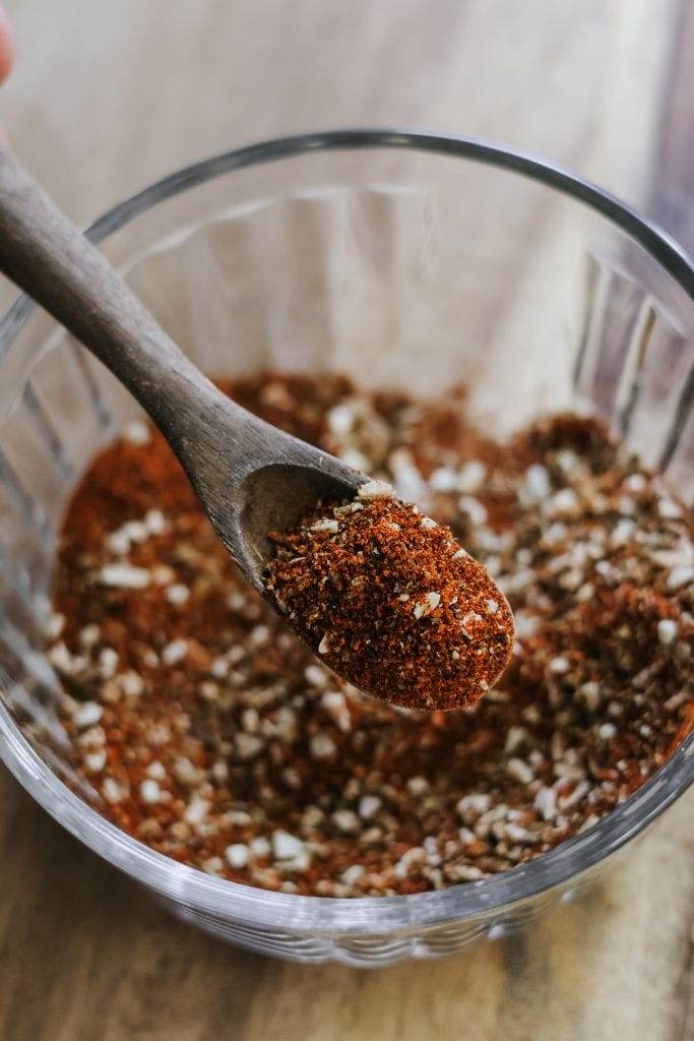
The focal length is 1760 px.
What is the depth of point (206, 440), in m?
0.256
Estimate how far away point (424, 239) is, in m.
0.321
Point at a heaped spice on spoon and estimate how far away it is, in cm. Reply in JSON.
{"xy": [393, 602], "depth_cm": 24.7}
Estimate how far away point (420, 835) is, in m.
0.270
